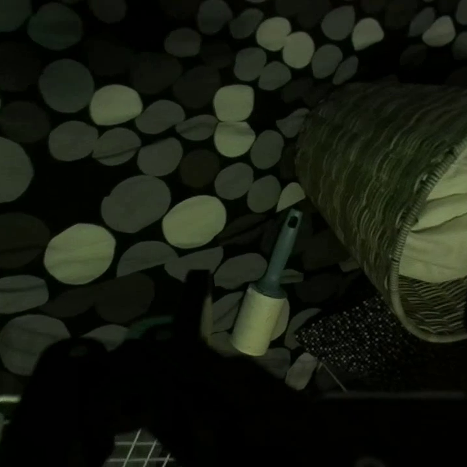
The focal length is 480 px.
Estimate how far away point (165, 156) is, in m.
0.592
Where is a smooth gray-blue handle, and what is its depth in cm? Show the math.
Location: (268, 286)
Edge pixels: (268, 295), (289, 211)
Size in the image = √((289 − 268)² + (295 − 211)²) = 87 px
True size ≈ 13.5 cm
Depth = focal length × true size / size in the image = 480 × 13.5 / 87 = 74.5 cm
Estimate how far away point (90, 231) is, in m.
0.609
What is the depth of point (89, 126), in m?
0.540
